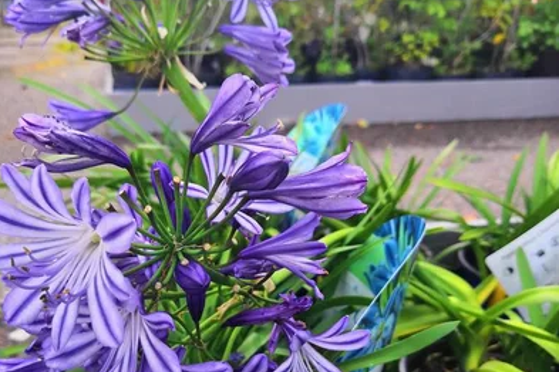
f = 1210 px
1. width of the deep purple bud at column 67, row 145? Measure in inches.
0.6 inches
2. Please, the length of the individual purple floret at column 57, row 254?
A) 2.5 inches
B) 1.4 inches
A
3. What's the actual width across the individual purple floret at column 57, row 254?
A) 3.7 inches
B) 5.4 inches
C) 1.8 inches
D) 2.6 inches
C
